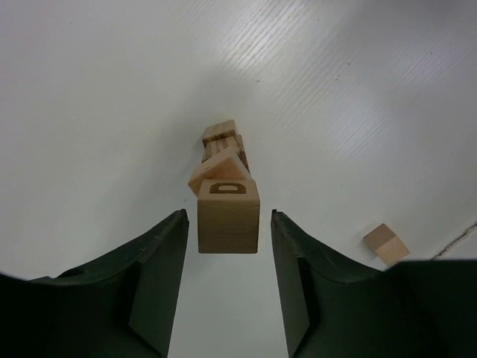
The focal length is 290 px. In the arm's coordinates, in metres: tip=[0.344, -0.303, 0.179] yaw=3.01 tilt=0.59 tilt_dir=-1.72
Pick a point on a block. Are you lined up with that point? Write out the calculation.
Block: at (227, 203)
Spot straight below the gripper: (228, 215)
Error right in the picture ≈ 0.000 m
Error up in the picture ≈ 0.010 m
Picture right, in the arm's axes = (cos(yaw), sin(yaw)) = (cos(3.01), sin(3.01)) = (-0.991, 0.131)
Picture up, in the arm's axes = (-sin(yaw), cos(yaw)) = (-0.131, -0.991)
Move = error right × picture right + error up × picture up = 0.000 × (-0.991, 0.131) + 0.010 × (-0.131, -0.991) = (-0.001, -0.010) m
Target = tip + move = (0.344, -0.303) + (-0.001, -0.010) = (0.343, -0.313) m
Distance to move = √((-0.001)² + (-0.010)²) = 0.010 m
Lined up (within 0.02 m)? 0.010 < 0.02, so yes
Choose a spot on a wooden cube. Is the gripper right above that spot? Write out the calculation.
Wooden cube: at (224, 165)
Spot straight below the gripper: (228, 215)
Error right in the picture ≈ -0.002 m
Error up in the picture ≈ 0.021 m
Picture right, in the arm's axes = (cos(yaw), sin(yaw)) = (cos(3.01), sin(3.01)) = (-0.991, 0.131)
Picture up, in the arm's axes = (-sin(yaw), cos(yaw)) = (-0.131, -0.991)
Move = error right × picture right + error up × picture up = -0.002 × (-0.991, 0.131) + 0.021 × (-0.131, -0.991) = (-0.001, -0.021) m
Target = tip + move = (0.344, -0.303) + (-0.001, -0.021) = (0.343, -0.324) m
Distance to move = √((-0.001)² + (-0.021)²) = 0.021 m
Lined up (within 0.02 m)? 0.021 ≥ 0.02, so no
